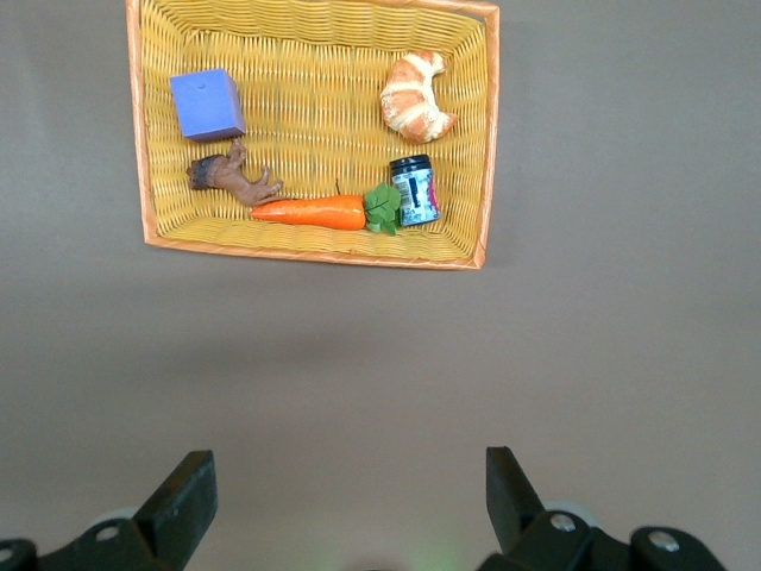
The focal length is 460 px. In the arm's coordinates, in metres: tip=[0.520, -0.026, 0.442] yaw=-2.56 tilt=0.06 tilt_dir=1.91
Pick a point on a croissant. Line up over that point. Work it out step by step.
Croissant: pixel (408, 101)
Spot straight below the gripper: (376, 274)
Error right in the picture ≈ 0.041 m
Error up in the picture ≈ 0.202 m
Picture right, in the arm's axes = (cos(yaw), sin(yaw)) = (cos(-2.56), sin(-2.56)) = (-0.836, -0.549)
Picture up, in the arm's axes = (-sin(yaw), cos(yaw)) = (0.549, -0.836)
Move = error right × picture right + error up × picture up = 0.041 × (-0.836, -0.549) + 0.202 × (0.549, -0.836) = (0.077, -0.191) m
Target = tip + move = (0.520, -0.026) + (0.077, -0.191) = (0.597, -0.217) m
Distance to move = √(0.077² + (-0.191)²) = 0.206 m
Lined up before the move (within 0.02 m)? 0.206 ≥ 0.02, so no
